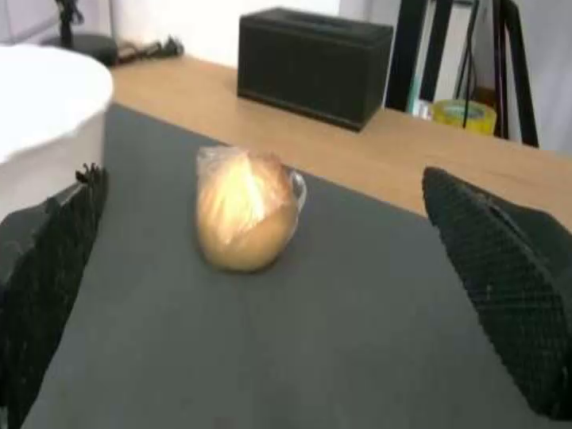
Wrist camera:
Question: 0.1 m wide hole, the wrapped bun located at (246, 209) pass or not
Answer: yes

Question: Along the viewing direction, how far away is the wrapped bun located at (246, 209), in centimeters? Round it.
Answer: approx. 28 cm

